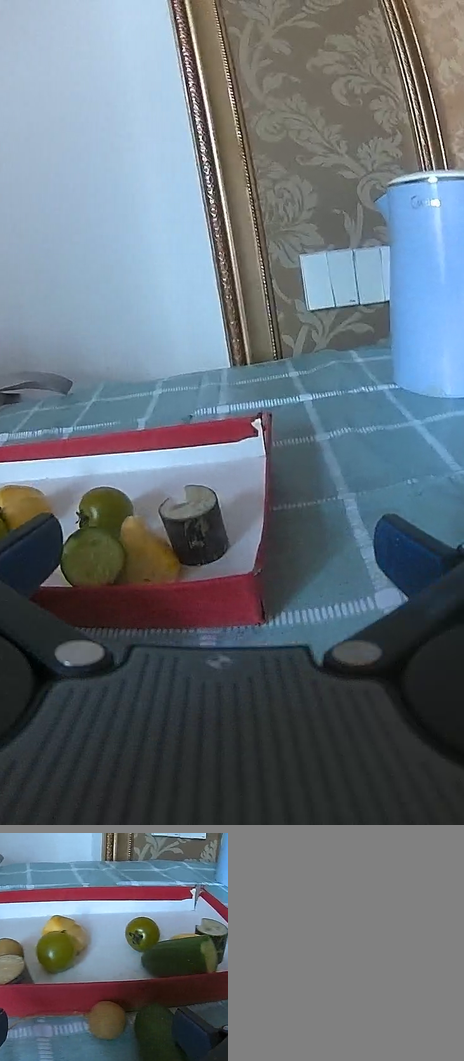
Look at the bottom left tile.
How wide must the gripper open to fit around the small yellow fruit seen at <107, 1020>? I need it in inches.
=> 1.0 in
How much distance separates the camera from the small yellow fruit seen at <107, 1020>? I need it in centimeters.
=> 18.9 cm
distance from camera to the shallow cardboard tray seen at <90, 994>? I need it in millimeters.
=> 203 mm
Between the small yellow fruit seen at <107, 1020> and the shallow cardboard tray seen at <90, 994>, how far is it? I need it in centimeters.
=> 2.3 cm
